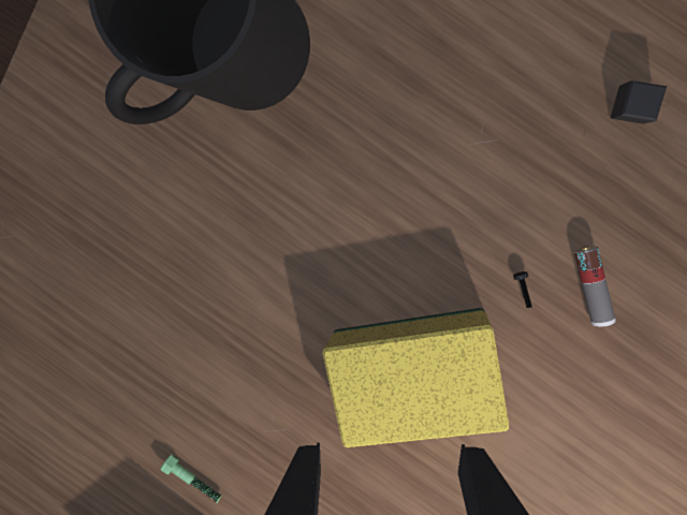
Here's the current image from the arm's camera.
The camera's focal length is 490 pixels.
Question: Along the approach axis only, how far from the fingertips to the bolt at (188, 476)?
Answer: Around 0.171 m forward.

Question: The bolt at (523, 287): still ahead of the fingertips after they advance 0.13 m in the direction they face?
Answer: yes

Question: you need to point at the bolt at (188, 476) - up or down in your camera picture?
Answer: Shift down.

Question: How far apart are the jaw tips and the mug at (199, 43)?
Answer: My estimate: 0.300 m.

